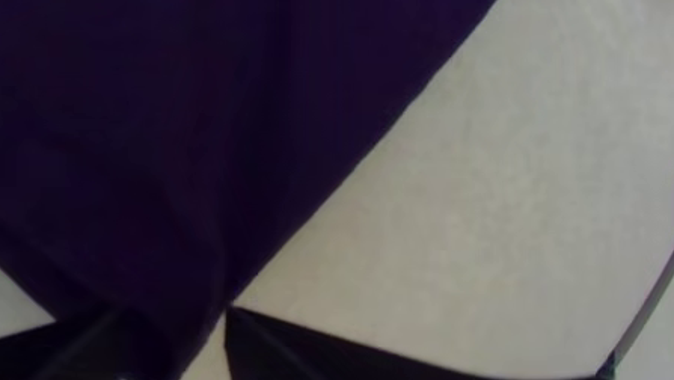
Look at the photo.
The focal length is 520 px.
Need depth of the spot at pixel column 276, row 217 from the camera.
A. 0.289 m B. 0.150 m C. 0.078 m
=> B
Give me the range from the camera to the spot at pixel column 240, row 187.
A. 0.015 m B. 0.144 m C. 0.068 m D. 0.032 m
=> B
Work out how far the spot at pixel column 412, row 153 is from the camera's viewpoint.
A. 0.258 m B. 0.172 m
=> B
